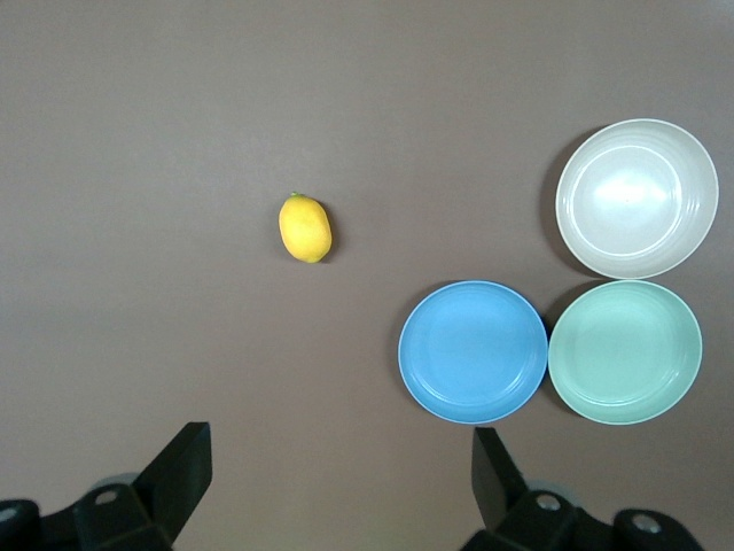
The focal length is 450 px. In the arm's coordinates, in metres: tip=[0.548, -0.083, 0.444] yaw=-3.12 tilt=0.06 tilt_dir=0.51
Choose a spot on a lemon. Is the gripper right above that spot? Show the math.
Lemon: at (304, 223)
Where the gripper would land: (381, 287)
Gap right in the picture ≈ -0.091 m
Gap up in the picture ≈ 0.089 m
Picture right, in the arm's axes = (cos(yaw), sin(yaw)) = (cos(-3.12), sin(-3.12)) = (-1.000, -0.022)
Picture up, in the arm's axes = (-sin(yaw), cos(yaw)) = (0.022, -1.000)
Move = gap right × picture right + gap up × picture up = -0.091 × (-1.000, -0.022) + 0.089 × (0.022, -1.000) = (0.093, -0.087) m
Goal = tip + move = (0.548, -0.083) + (0.093, -0.087) = (0.641, -0.170) m
Length of the move = √(0.093² + (-0.087)²) = 0.127 m
Lined up (within 0.02 m)? 0.127 ≥ 0.02, so no
